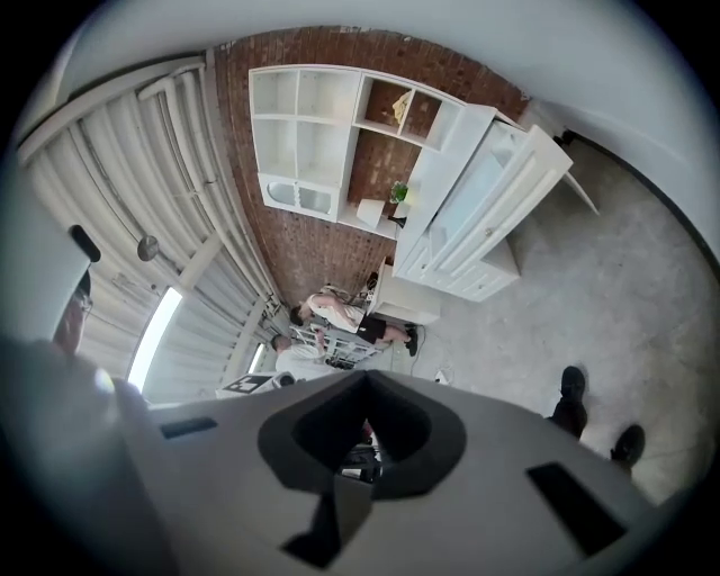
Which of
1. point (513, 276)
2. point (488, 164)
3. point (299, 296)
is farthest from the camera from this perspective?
point (299, 296)

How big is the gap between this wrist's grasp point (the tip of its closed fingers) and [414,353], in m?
2.104

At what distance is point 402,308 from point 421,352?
1.910 ft

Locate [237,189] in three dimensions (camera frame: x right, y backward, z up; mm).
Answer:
(-1426, -1494, 1080)

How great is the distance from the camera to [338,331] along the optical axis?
2928 millimetres

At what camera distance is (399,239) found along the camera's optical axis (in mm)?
1248

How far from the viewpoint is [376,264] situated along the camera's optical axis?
2112 mm

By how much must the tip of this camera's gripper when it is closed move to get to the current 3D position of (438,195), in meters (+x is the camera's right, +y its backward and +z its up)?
(0.343, -0.582, 0.467)

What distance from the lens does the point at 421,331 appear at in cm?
201.8

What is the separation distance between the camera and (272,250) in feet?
7.610

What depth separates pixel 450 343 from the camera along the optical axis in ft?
4.559

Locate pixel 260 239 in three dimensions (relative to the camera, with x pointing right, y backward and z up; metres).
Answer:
(-1.494, -2.162, 0.666)

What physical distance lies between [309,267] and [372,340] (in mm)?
1408

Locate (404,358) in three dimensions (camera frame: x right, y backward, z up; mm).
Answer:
(551, -2224, -1015)

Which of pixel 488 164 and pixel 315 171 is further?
pixel 315 171

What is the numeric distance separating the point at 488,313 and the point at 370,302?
114.2 centimetres

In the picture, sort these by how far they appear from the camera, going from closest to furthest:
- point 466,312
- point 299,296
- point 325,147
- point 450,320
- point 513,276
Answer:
point 513,276 → point 325,147 → point 466,312 → point 450,320 → point 299,296

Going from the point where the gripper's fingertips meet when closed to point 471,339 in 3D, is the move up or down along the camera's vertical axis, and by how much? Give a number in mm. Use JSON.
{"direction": "down", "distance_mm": 360}

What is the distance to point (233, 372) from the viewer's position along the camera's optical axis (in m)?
2.564

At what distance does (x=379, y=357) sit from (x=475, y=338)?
2462 millimetres

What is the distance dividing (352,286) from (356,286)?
5.8 centimetres

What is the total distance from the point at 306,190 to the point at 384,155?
61.4 centimetres

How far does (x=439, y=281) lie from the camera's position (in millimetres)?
1074

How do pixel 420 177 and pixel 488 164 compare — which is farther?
pixel 420 177

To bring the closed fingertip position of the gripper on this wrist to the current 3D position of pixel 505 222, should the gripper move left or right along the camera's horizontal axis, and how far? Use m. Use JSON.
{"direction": "right", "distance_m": 0.415}

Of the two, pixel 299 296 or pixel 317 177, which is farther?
pixel 299 296

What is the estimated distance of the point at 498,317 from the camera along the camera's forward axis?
950 millimetres
